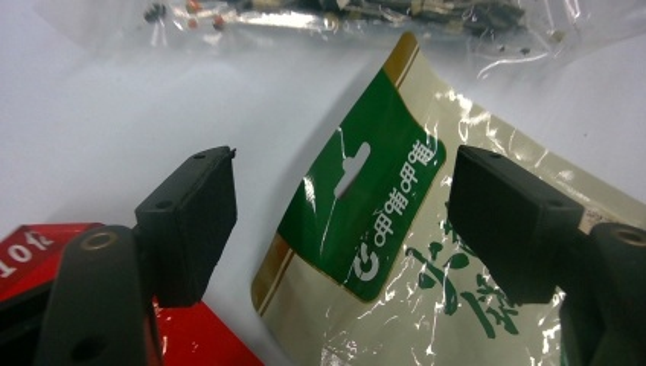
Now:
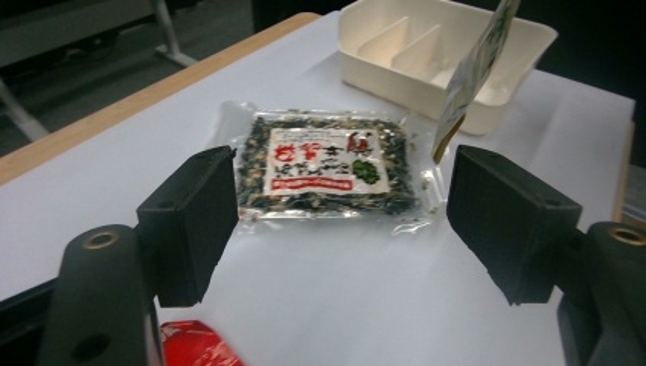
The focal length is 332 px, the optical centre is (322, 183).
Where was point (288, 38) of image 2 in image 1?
out of view
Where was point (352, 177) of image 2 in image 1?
out of view
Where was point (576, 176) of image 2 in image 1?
out of view
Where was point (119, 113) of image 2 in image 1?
out of view
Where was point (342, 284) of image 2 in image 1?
hidden
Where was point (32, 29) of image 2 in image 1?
out of view
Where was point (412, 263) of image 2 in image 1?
[503, 128]
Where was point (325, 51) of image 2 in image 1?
out of view
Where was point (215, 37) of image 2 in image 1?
out of view
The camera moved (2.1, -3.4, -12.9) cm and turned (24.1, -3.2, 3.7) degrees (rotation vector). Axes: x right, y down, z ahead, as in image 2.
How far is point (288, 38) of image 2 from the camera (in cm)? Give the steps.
Same point in image 1: out of view, so can't triangulate
Estimated depth ≈ 56.6 cm
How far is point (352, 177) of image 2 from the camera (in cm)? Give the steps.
Same point in image 1: out of view, so can't triangulate
Estimated depth ≈ 32.5 cm
